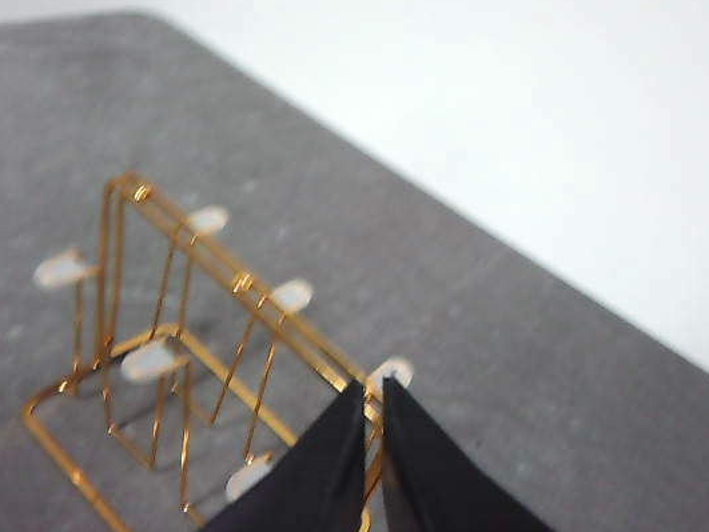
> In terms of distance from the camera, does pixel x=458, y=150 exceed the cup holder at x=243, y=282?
yes
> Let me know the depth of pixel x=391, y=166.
Along the camera's viewing axis, pixel x=391, y=166 is 81.3 cm out.
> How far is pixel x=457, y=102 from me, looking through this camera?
The range from the camera to pixel x=457, y=102 is 72.9 cm.
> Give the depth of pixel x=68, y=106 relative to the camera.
Relative to the camera, pixel x=68, y=106 sits at a depth of 71.4 cm.
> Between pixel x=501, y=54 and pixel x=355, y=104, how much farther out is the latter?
Seen from the camera, pixel x=355, y=104 lies further off than pixel x=501, y=54 by about 14.0 cm.
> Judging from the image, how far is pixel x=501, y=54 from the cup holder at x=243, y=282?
The cup holder at x=243, y=282 lies at a distance from pixel x=501, y=54 of about 48.5 cm.
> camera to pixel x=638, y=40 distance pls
The estimated depth of pixel x=638, y=40 from the camera is 59.1 cm.
